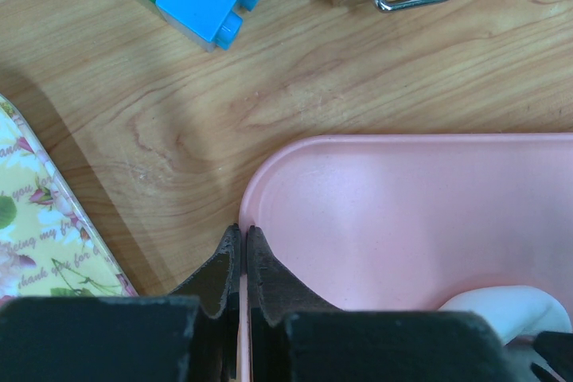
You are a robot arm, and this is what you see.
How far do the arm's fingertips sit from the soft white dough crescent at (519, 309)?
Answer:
roughly 0.140 m
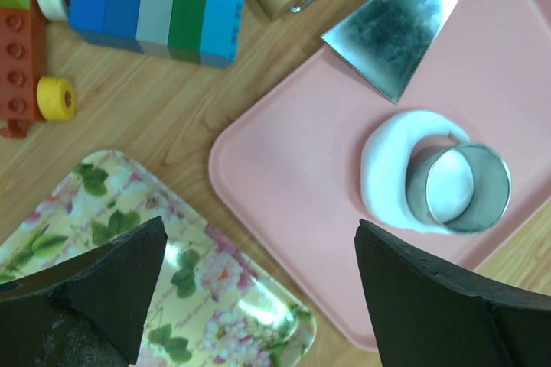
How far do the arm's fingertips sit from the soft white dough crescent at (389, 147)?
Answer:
roughly 0.144 m
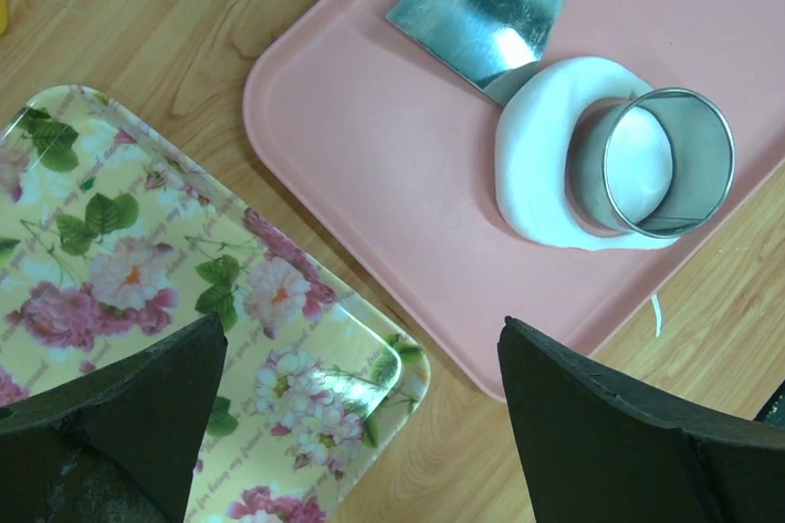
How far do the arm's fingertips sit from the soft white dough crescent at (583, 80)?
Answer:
roughly 0.174 m
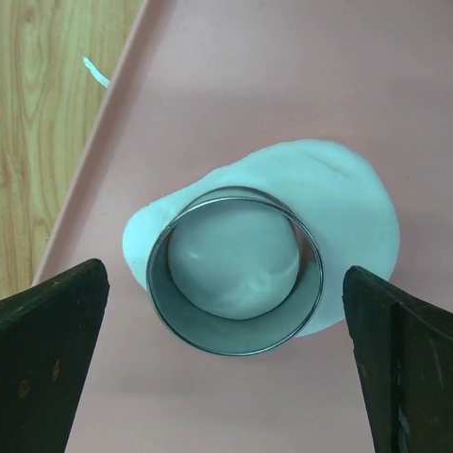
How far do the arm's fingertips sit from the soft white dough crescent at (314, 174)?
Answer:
roughly 0.063 m
